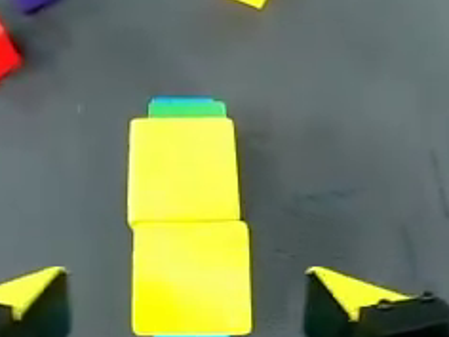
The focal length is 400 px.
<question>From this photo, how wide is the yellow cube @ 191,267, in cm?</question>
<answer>3.0</answer>
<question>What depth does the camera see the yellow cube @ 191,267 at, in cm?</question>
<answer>9.9</answer>
